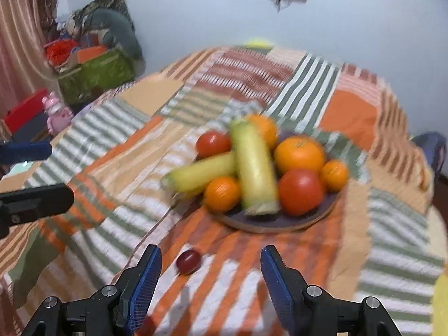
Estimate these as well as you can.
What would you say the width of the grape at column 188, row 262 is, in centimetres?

2.6 cm.

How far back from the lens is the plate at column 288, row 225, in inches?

7.7 in.

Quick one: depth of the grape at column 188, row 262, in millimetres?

182 mm.

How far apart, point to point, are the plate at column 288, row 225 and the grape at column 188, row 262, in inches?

4.0 in.

